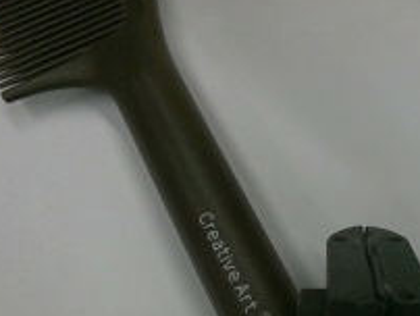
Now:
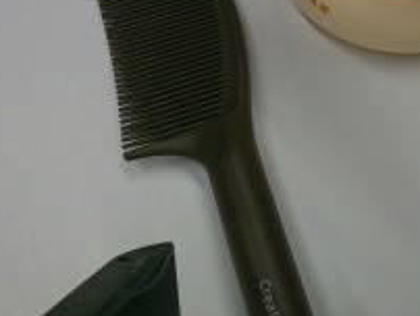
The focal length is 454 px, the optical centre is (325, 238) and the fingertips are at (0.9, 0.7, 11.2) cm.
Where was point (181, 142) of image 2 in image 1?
[75, 69]
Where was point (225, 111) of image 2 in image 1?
[126, 23]
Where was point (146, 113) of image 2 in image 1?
[22, 42]
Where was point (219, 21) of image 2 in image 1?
out of view
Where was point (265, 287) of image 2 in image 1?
[206, 222]
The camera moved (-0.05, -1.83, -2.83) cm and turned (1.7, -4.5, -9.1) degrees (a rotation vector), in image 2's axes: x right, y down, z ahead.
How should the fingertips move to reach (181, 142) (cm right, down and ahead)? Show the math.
In image 1: (75, 69)
Lens distortion: small
Corrected for the turn = (75, 69) rotated by (-1.7, 4.5, 9.1) degrees = (149, 57)
Shift in y = 57 - 142 = -85 px
Pixels from centre = 57 - 238 = -181 px
Depth = (focal length · move down - pixels from centre · move ahead) / shift = (454 · (-1.83) - (-181) · (-2.83)) / (-85) = (-830.82 - 512.23) / (-85) = -1343.05 / (-85) = 15.8 cm
Right of the camera = (x - centre x) · depth / focal length = (181 - 325) · 15.8 / 454 = -5.0 cm
Down from the camera = (y - centre y) · depth / focal length = (142 - 238) · 15.8 / 454 = -3.3 cm
From the fingertips = (right, down, depth) - fingertips = (-5.0, -3.3, 15.8) - (0.9, 0.7, 11.2) = (-5.9, -4.0, 4.6) cm
Is that point where the fingertips would close? no
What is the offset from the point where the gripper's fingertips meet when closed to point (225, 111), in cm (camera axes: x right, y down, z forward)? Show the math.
In image 1: (126, 23)
Lens distortion: small
Corrected for the turn = (126, 23) rotated by (-1.7, 4.5, 9.1) degrees = (203, 20)
Shift in y = 20 - 111 = -91 px
Pixels from centre = 20 - 238 = -218 px
Depth = (focal length · move down - pixels from centre · move ahead) / shift = (454 · (-1.83) - (-218) · (-2.83)) / (-91) = (-830.82 - 616.94) / (-91) = -1447.76 / (-91) = 15.9 cm
Right of the camera = (x - centre x) · depth / focal length = (225 - 325) · 15.9 / 454 = -3.5 cm
Down from the camera = (y - centre y) · depth / focal length = (111 - 238) · 15.9 / 454 = -4.4 cm
From the fingertips = (right, down, depth) - fingertips = (-3.5, -4.4, 15.9) - (0.9, 0.7, 11.2) = (-4.4, -5.1, 4.7) cm
Is that point where the fingertips would close? no
